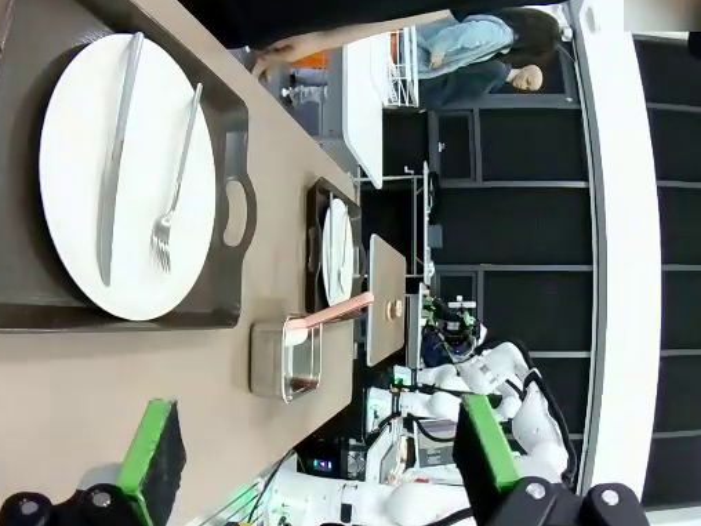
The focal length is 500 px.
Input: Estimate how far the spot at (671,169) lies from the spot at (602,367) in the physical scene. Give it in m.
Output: 2.029 m
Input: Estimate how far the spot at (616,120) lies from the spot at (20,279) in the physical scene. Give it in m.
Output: 5.004 m
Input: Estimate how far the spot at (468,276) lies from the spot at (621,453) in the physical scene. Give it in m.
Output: 2.275 m
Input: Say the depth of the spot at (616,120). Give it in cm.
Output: 421.8 cm
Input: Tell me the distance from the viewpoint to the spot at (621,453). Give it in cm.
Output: 391.7 cm
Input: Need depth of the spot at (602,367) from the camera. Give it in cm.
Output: 410.2 cm
